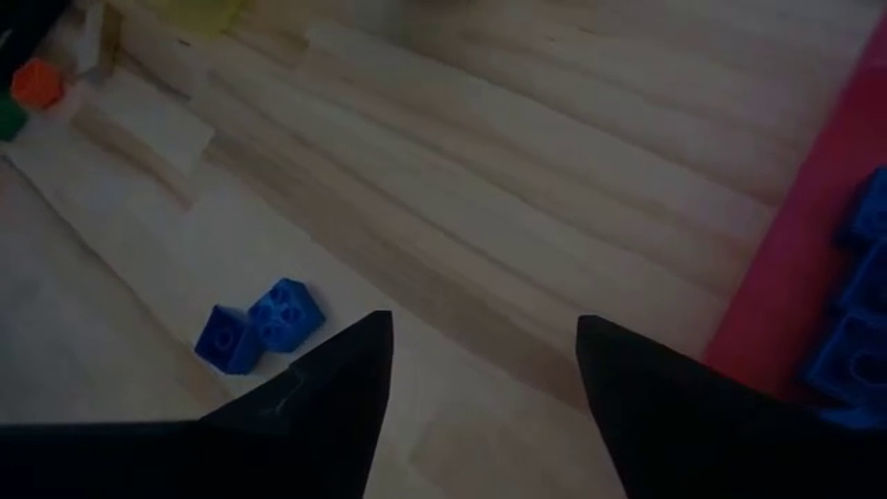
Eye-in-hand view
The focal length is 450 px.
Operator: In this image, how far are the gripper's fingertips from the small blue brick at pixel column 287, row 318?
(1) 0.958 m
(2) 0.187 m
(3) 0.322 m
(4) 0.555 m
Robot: 2
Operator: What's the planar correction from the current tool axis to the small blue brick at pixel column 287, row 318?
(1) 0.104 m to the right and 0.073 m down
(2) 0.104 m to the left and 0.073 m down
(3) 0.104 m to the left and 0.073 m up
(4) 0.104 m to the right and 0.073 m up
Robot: 2
